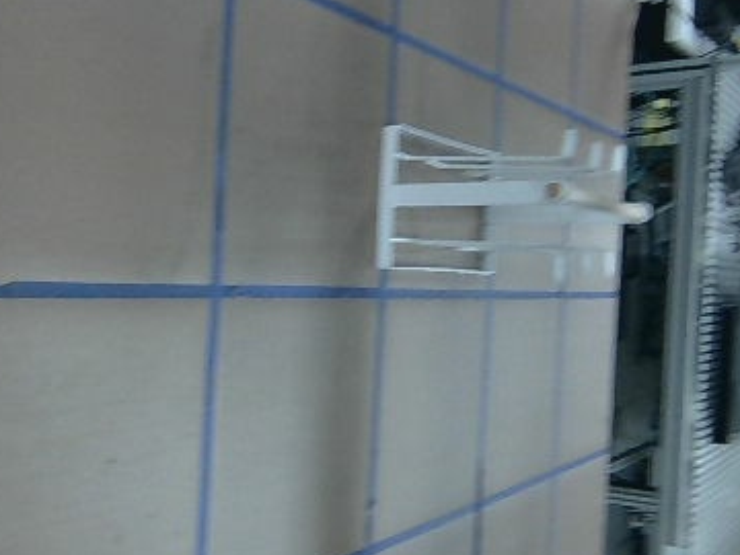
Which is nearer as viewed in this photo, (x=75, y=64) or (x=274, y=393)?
(x=75, y=64)

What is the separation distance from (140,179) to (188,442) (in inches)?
6.60

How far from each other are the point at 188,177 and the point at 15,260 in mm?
130

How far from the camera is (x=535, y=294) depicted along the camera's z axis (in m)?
0.953

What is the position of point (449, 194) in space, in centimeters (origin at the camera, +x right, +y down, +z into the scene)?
(6.4, -6.8, 79.4)

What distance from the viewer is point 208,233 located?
60.9 cm

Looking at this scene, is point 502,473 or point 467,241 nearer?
point 467,241

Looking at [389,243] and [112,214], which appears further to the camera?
[389,243]

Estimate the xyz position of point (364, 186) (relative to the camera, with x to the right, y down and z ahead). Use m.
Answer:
(-0.004, -0.070, 0.735)

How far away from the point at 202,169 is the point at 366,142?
170mm

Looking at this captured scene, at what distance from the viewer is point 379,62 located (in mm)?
740

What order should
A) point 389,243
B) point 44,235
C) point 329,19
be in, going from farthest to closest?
point 389,243
point 329,19
point 44,235

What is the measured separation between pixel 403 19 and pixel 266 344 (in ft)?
0.947

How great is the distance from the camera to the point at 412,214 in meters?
0.783

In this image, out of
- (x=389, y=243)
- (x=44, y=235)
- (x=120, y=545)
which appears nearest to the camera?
(x=44, y=235)

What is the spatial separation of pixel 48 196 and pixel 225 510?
0.242 meters

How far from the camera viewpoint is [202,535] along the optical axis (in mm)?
613

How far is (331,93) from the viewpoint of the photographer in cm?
69.9

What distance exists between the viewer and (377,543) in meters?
0.767

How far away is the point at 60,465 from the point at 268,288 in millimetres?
191

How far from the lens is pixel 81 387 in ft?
1.756

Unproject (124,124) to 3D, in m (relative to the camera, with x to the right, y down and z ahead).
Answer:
(-0.143, -0.089, 0.553)

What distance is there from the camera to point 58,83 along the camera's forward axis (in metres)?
0.518
